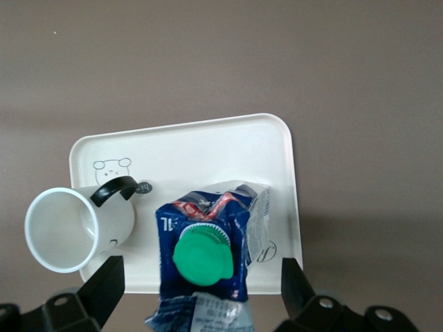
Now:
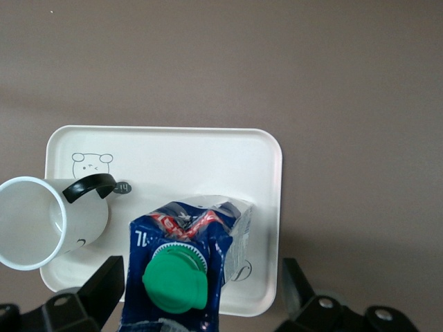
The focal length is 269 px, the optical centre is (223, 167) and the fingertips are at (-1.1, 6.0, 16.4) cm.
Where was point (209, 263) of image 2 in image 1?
[231, 238]
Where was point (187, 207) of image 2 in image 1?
[206, 195]
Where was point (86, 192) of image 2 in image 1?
[111, 195]
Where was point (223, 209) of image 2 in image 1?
[240, 190]
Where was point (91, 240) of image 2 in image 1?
[122, 240]
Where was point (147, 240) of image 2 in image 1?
[173, 225]
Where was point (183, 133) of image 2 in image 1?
[193, 128]
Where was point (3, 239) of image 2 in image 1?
[45, 247]
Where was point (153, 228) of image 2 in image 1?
[176, 213]
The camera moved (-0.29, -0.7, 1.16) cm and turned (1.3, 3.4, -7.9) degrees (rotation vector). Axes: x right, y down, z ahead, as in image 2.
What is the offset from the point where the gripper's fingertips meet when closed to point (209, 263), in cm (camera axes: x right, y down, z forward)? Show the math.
Same point in image 1: (231, 238)
Lens distortion: small
Without the rotation = (231, 238) rotated by (-1.3, -3.4, 7.9) degrees = (205, 244)
Shift in y = 244 - 263 = -19 px
Pixels from centre = 244 - 167 = 77 px
Depth = (focal length × move down - pixels from centre × move ahead) / shift = (269 × (-0.7) - 77 × 1.16) / (-19) = (-188.3 - 89.32) / (-19) = -277.62 / (-19) = 14.6 cm
Right of the camera = (x - centre x) × depth / focal length = (209 - 223) × 14.6 / 269 = -0.8 cm
Down from the camera = (y - centre y) × depth / focal length = (263 - 167) × 14.6 / 269 = 5.2 cm
Offset = (right, down, depth) - fingertips = (-0.8, 5.2, 14.6) - (-1.1, 6.0, 16.4) = (0.3, -0.8, -1.8) cm
Would the fingertips close on that exact spot? yes
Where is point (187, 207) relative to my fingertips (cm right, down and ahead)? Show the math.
Same point in image 1: (206, 195)
Lens distortion: small
Without the rotation = (206, 195) rotated by (-1.3, -3.4, 7.9) degrees = (186, 198)
Shift in y = 198 - 207 = -9 px, too small to triangulate
Estimated depth ≈ 21.7 cm
Right of the camera = (x - centre x) × depth / focal length = (187 - 223) × 21.7 / 269 = -2.9 cm
Down from the camera = (y - centre y) × depth / focal length = (207 - 167) × 21.7 / 269 = 3.2 cm
Offset = (right, down, depth) - fingertips = (-2.9, 3.2, 21.7) - (-1.1, 6.0, 16.4) = (-1.8, -2.8, 5.3) cm
Would the fingertips close on that exact spot? no
